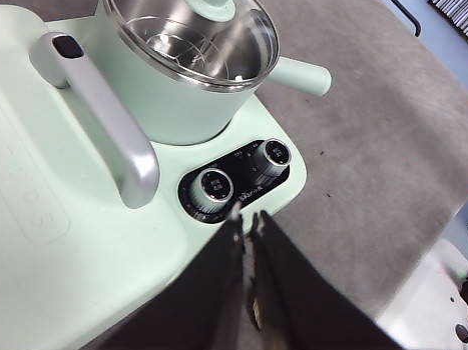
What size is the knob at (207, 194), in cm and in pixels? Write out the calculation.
Actual size ≈ 3.8 cm
Edge pixels: (197, 208), (224, 172)
Apparent size = √((224 − 197)² + (208 − 172)²) = 45 px
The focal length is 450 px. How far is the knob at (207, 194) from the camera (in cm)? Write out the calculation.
Depth = focal length × actual size ÷ apparent size = 450 × 3.8 ÷ 45 = 38.0 cm
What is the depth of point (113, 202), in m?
0.310
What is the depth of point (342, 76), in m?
0.720
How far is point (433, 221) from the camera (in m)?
0.612
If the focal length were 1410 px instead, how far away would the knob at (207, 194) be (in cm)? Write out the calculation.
Depth = focal length × actual size ÷ apparent size = 1410 × 3.8 ÷ 45 = 119.1 cm
